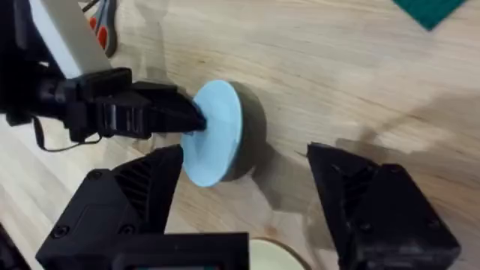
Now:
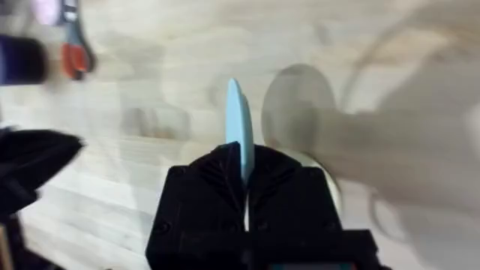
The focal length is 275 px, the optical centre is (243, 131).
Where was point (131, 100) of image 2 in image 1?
hidden
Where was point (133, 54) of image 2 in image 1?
[157, 59]
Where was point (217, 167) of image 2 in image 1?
on the gripper
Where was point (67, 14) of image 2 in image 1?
out of view
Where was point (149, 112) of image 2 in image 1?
hidden
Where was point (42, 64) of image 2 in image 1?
hidden
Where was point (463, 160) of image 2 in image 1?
out of view
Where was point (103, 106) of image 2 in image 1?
hidden
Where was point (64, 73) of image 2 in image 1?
hidden
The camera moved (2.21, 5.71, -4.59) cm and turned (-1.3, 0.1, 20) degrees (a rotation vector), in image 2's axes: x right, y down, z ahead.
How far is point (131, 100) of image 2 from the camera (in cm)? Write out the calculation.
Same point in image 1: hidden, so can't triangulate
Depth: about 43.9 cm
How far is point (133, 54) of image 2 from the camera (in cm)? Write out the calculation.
Same point in image 1: (157, 59)
Lens distortion: small
Without the rotation = (157, 59) rotated by (1.3, -0.1, -20) degrees = (135, 86)
Shift in y = 86 - 54 = 32 px
Pixels from centre = 86 - 131 = -45 px
Depth = (focal length * move down - pixels from centre * move ahead) / shift = (275 * 5.71 - (-45) * (-4.59)) / 32 = (1570.25 - 206.55) / 32 = 1363.7 / 32 = 42.6 cm
